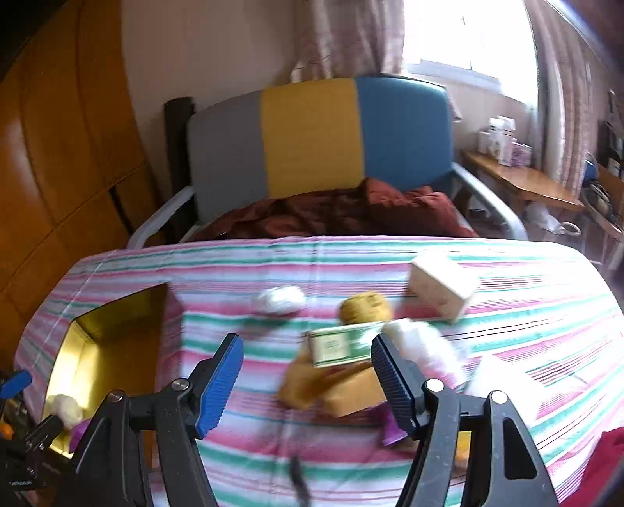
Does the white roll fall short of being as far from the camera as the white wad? yes
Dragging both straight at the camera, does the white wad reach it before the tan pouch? no
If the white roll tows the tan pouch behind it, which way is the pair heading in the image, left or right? right
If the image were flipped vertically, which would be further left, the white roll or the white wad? the white wad
